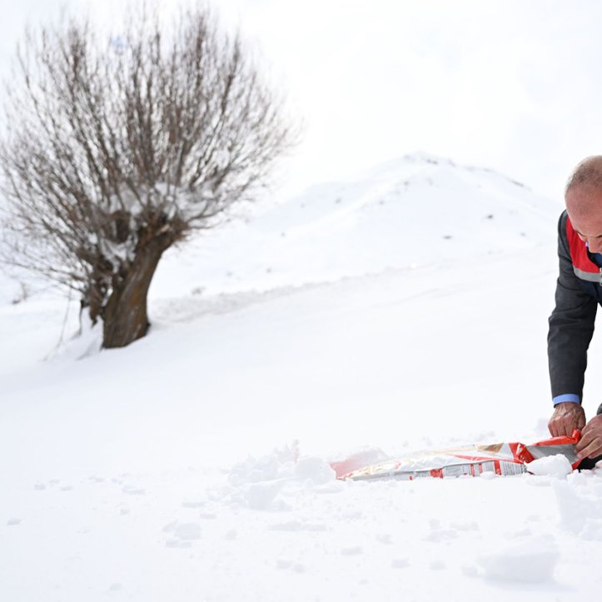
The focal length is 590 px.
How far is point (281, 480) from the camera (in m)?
1.99
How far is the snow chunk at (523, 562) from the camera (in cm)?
118.4
